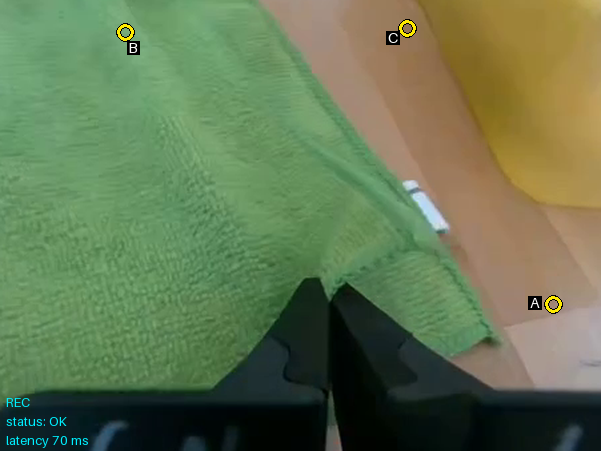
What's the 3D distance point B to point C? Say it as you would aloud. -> fourteen centimetres
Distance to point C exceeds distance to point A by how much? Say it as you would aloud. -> eight centimetres
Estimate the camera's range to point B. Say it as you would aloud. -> sixteen centimetres
